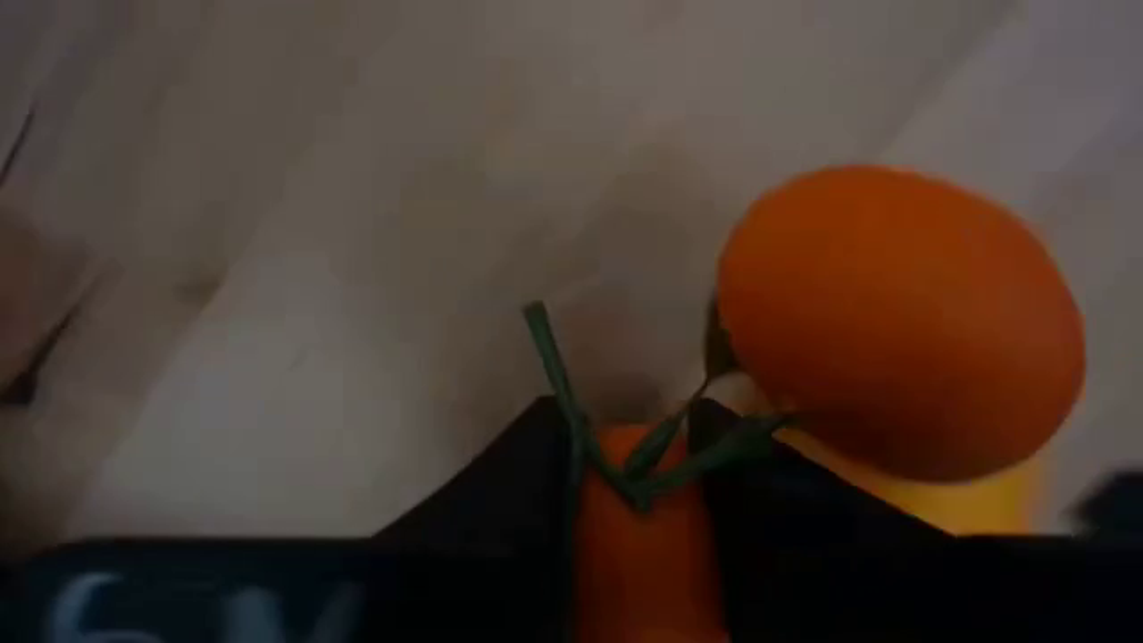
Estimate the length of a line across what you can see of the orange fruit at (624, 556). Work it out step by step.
True size ≈ 2.1 cm
Edge pixels: (575, 556), (715, 556)
Apparent size = 715 - 575 = 140 px
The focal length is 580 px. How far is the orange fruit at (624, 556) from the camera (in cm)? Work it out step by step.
Depth = focal length * true size / apparent size = 580 * 2.1 / 140 = 8.7 cm
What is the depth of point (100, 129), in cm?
9.5
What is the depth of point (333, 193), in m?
0.109
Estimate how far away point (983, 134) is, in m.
0.144
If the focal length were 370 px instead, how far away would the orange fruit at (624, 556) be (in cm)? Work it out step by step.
Depth = focal length * true size / apparent size = 370 * 2.1 / 140 = 5.5 cm
